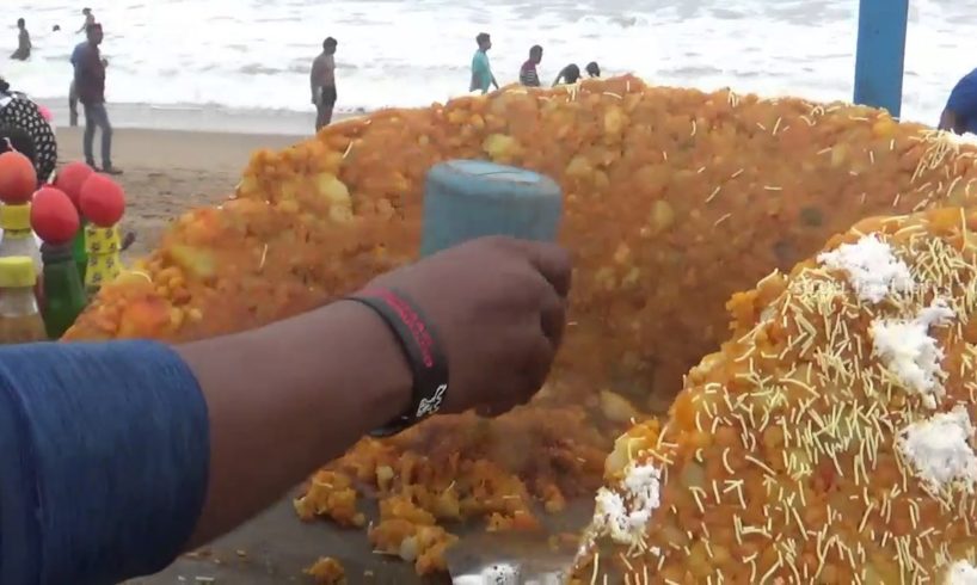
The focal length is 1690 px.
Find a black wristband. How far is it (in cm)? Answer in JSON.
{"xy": [415, 353], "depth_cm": 91.0}
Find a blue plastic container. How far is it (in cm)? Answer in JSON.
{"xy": [487, 204], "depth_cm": 101.3}
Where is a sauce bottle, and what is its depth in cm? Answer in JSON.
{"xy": [57, 260], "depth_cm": 140.6}
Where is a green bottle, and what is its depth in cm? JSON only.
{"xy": [61, 289], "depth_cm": 140.7}
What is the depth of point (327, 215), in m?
1.169
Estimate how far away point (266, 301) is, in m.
1.140
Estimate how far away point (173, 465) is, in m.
0.819
